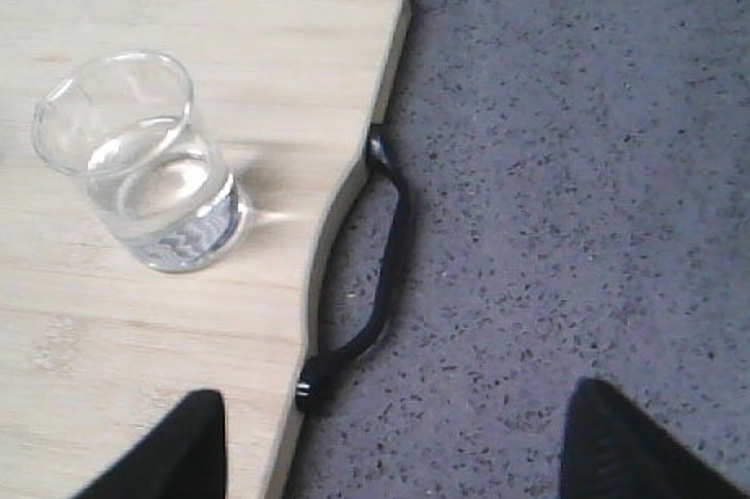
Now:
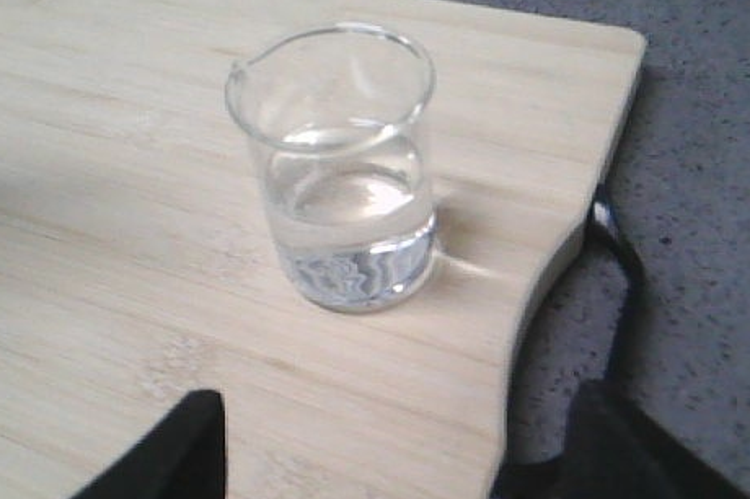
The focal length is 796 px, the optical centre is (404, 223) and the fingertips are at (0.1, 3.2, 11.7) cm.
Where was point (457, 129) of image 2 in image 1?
[254, 97]
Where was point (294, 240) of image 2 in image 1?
[127, 230]
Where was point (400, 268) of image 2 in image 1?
[217, 228]
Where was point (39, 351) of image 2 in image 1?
out of view
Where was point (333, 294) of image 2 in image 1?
[169, 261]
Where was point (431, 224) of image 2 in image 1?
[228, 189]
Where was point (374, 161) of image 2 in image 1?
[177, 150]
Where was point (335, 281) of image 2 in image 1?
[169, 251]
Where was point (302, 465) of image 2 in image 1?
[163, 392]
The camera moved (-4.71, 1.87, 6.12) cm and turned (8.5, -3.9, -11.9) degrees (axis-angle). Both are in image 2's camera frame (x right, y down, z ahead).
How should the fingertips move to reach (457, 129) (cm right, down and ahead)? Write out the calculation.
Same point in image 1: (254, 97)
Lens distortion: small
Corrected for the turn = (254, 97) rotated by (-8.5, 3.9, 11.9) degrees = (327, 194)
Disparity in x = 327 - 457 = -130 px
Pixels from centre = 327 - 404 = -77 px
Depth = (focal length · move right - pixels from centre · move ahead) / disparity = (796 · (-4.71) - (-77) · 6.12) / (-130) = (-3749.16 - (-471.24)) / (-130) = -3277.92 / (-130) = 25.2 cm
Right of the camera = (x - centre x) · depth / focal length = (457 - 404) · 25.2 / 796 = 1.7 cm
Down from the camera = (y - centre y) · depth / focal length = (129 - 223) · 25.2 / 796 = -3.0 cm
From the fingertips = (right, down, depth) - fingertips = (1.7, -3.0, 25.2) - (0.1, 3.2, 11.7) = (1.6, -6.2, 13.5) cm
If I closed now, would that point be between the fingertips? no
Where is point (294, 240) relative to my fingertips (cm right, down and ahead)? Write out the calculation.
Same point in image 1: (127, 230)
Lens distortion: small
Corrected for the turn = (127, 230) rotated by (-8.5, 3.9, 11.9) degrees = (177, 296)
Disparity in x = 177 - 294 = -117 px
Pixels from centre = 177 - 404 = -227 px
Depth = (focal length · move right - pixels from centre · move ahead) / disparity = (796 · (-4.71) - (-227) · 6.12) / (-117) = (-3749.16 - (-1389.24)) / (-117) = -2359.92 / (-117) = 20.2 cm
Right of the camera = (x - centre x) · depth / focal length = (294 - 404) · 20.2 / 796 = -2.8 cm
Down from the camera = (y - centre y) · depth / focal length = (240 - 223) · 20.2 / 796 = 0.4 cm
From the fingertips = (right, down, depth) - fingertips = (-2.8, 0.4, 20.2) - (0.1, 3.2, 11.7) = (-2.9, -2.8, 8.5) cm
If I closed now, would that point be between the fingertips? no
